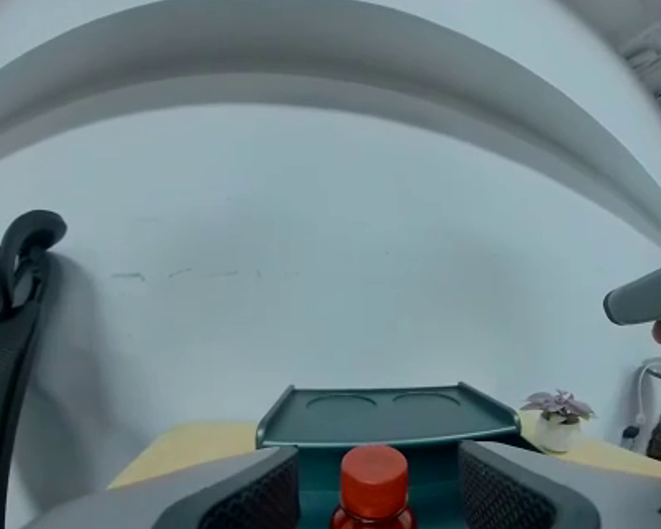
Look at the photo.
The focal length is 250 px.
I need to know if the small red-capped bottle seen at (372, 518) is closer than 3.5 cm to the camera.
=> No
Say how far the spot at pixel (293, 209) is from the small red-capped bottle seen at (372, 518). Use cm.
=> 43.9 cm
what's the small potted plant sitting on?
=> The yellow tabletop
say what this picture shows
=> A wrist-camera view of gripper fingers around a red-capped bottle, with a dark green tray-like object and a potted plant in front of a white wall.
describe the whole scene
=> A gripper with dark textured pads is positioned around a bottle with a red cap, in front of a dark green object with a raised rim and two circular outlines on top. Behind it are a yellow surface, a small plant in a white pot and a plain white wall with a few faint marks. A black curved object stands at the left, and a grey cylindrical part pokes in from the right.
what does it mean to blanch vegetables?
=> Boil briefly, then chill in ice water
